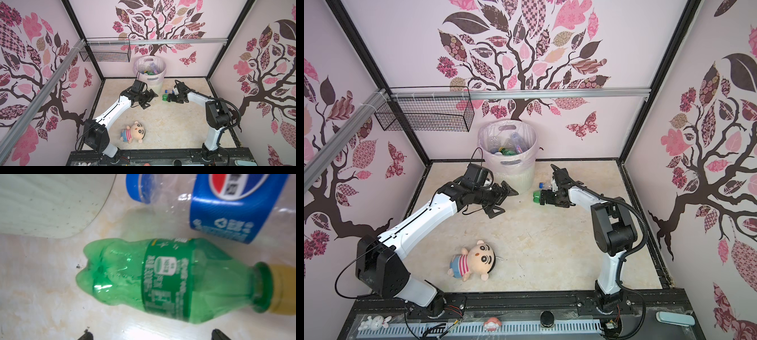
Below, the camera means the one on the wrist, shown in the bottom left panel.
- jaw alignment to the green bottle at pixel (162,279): 1 centimetre to the right, then 5 centimetres up
